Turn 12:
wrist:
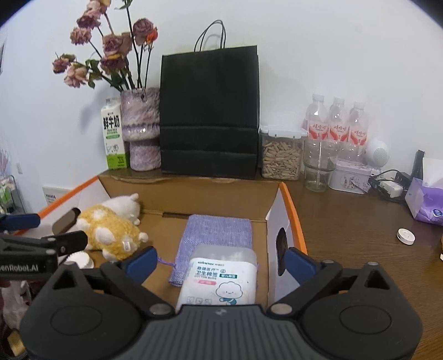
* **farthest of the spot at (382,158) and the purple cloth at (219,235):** the spot at (382,158)
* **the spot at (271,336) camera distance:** 0.04 m
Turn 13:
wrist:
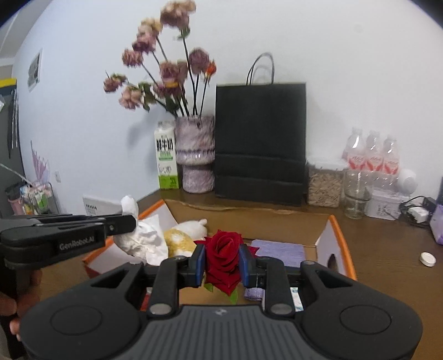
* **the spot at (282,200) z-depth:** 0.55 m
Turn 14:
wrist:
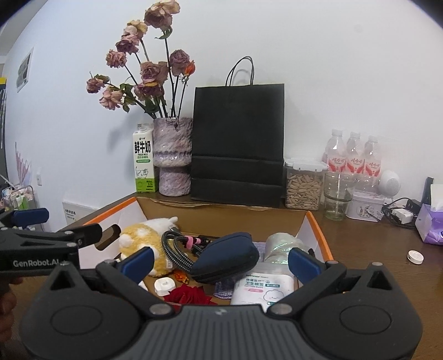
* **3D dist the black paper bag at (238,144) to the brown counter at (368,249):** 0.40 m
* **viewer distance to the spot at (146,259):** 0.12 m
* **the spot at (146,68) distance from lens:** 0.42 m
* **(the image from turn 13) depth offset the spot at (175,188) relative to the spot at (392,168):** 0.25 m
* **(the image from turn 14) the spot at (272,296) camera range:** 0.18 m
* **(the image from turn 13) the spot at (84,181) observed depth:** 1.07 m
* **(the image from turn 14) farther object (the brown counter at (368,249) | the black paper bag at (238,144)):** the black paper bag
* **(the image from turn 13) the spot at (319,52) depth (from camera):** 0.45 m
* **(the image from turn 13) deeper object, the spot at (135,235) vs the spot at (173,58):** the spot at (173,58)
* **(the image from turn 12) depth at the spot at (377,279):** 0.07 m
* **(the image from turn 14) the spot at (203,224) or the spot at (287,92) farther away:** the spot at (287,92)
